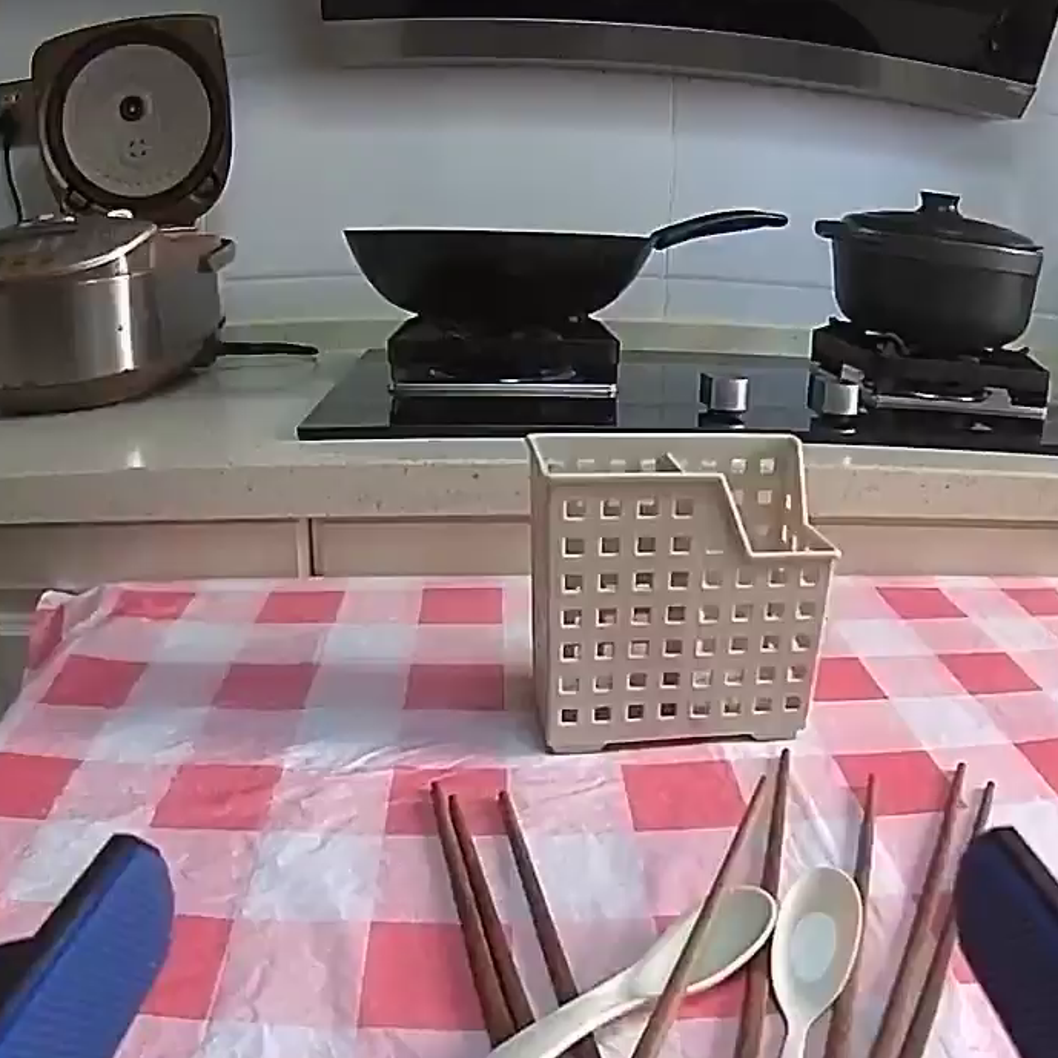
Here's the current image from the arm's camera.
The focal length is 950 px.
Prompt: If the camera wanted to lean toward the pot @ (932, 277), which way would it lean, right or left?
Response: right

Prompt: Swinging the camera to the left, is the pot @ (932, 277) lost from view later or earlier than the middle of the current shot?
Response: earlier

